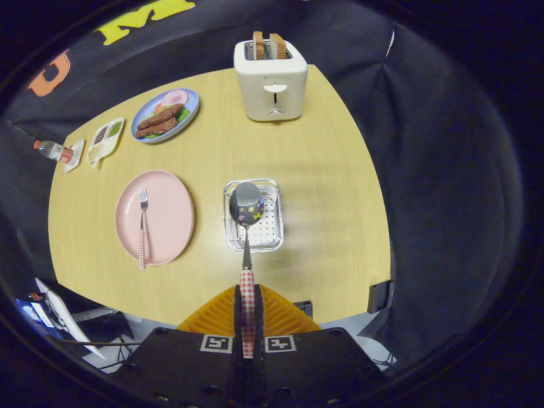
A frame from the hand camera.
Measured from the camera, the spot at pixel column 404, row 208 is 20 inches away.
The 3D distance between the white toaster seen at column 271, row 79 and the spot at pixel column 272, row 299 comes to 13 inches.
Seen from the camera, the fork seen at column 142, row 226 lies at a depth of 12 inches.
Comparing how far the white toaster seen at column 271, row 79 and the spot at pixel column 207, row 118 are from the camera, the nearer is the white toaster seen at column 271, row 79.
Between the spot at pixel column 272, row 299 and the spot at pixel column 122, row 236, the one that comes first in depth is the spot at pixel column 272, row 299.
The depth of the pink plate seen at column 170, row 218 is 13 inches.
